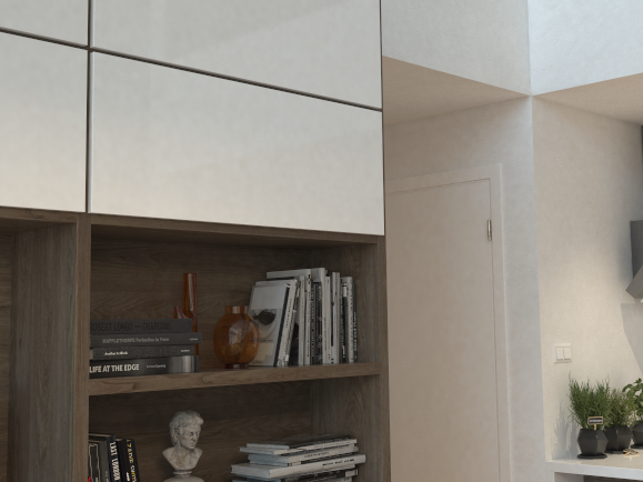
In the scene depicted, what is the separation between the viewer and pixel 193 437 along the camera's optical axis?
2699 millimetres

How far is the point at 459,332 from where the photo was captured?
443cm

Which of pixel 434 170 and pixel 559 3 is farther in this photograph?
pixel 434 170

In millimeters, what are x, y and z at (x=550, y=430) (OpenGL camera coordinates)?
(961, -796, -4099)

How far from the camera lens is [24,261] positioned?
2.48 m

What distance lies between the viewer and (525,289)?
164 inches

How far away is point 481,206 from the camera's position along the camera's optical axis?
4365 millimetres

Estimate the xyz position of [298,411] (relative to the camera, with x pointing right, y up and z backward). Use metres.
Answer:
(-0.07, -0.54, -3.14)

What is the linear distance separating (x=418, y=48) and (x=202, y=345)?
148 centimetres

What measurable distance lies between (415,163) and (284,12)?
1989mm

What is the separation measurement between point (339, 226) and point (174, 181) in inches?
22.5

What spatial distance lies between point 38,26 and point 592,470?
2755mm

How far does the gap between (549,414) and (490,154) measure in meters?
1.16

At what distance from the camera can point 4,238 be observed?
2.53 meters

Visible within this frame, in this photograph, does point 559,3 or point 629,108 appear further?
point 629,108

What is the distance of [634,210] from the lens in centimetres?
474

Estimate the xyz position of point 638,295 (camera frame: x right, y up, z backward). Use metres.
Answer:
(1.48, -0.26, -4.51)

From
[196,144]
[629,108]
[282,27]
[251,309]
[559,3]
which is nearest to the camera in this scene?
[196,144]

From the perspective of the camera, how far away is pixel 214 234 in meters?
2.65

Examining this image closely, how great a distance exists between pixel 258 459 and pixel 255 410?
21 cm

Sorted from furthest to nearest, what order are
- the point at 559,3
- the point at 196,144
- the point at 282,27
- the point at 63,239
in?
the point at 559,3 → the point at 282,27 → the point at 196,144 → the point at 63,239

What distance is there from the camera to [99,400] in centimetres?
267

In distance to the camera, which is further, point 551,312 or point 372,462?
point 551,312
